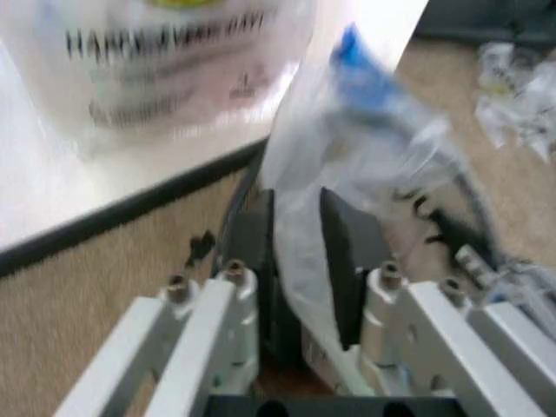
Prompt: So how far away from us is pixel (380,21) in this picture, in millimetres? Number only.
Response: 548

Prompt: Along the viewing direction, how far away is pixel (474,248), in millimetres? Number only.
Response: 238

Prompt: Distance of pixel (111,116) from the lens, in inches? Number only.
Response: 12.8

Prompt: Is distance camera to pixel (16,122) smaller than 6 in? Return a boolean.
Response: False

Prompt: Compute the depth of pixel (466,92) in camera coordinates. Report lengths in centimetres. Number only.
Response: 86.6

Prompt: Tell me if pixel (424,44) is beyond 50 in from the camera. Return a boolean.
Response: False

